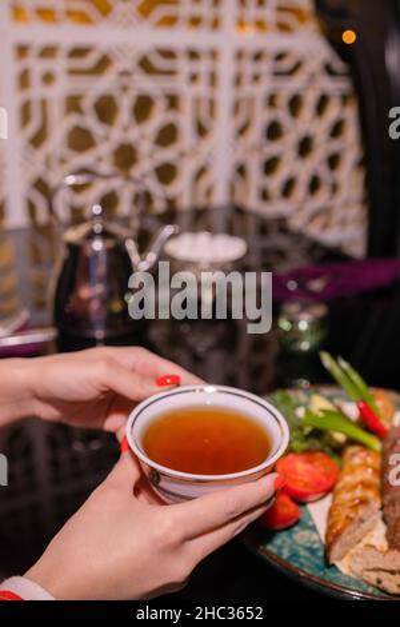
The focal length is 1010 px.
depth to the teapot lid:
126.9 cm
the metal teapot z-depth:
125.5 cm
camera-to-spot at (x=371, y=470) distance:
95.8 cm
